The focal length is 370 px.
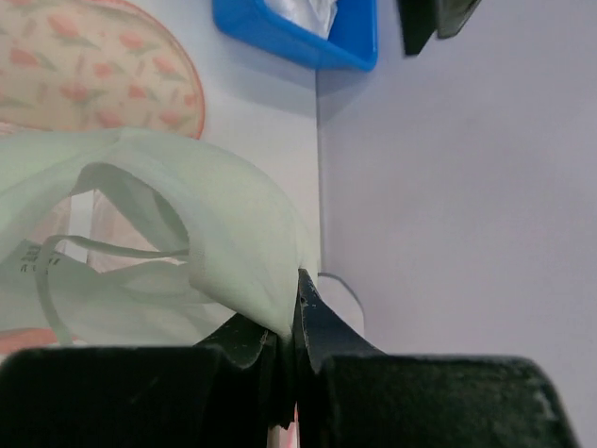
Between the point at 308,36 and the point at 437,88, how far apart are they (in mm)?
230

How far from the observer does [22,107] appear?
0.376m

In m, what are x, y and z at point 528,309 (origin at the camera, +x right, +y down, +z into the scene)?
(0.330, 0.123, 0.523)

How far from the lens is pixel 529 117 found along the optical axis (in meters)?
0.517

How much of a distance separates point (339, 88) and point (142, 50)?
0.386 metres

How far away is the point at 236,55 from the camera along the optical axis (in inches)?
23.38

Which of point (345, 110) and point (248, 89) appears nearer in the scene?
point (248, 89)

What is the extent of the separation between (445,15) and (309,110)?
0.516 m

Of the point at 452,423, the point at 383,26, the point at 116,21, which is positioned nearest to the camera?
the point at 452,423

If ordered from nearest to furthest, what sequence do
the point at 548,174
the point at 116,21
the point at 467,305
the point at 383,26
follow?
the point at 116,21 < the point at 548,174 < the point at 467,305 < the point at 383,26

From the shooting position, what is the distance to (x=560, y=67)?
0.489m

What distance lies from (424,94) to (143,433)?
0.672 metres

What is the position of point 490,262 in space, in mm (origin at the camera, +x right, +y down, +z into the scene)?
(291, 59, 556)

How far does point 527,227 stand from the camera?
0.522m

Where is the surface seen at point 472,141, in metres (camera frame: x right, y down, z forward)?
(0.270, -0.128, 0.569)

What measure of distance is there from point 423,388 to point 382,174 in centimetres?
66.8

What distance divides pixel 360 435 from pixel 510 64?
25.02 inches

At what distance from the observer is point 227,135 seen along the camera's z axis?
1.899 feet

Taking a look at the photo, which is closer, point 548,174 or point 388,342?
point 548,174

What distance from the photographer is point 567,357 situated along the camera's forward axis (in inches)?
19.35

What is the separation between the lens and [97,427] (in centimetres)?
3.0

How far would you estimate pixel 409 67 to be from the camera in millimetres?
635

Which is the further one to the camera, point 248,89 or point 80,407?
point 248,89
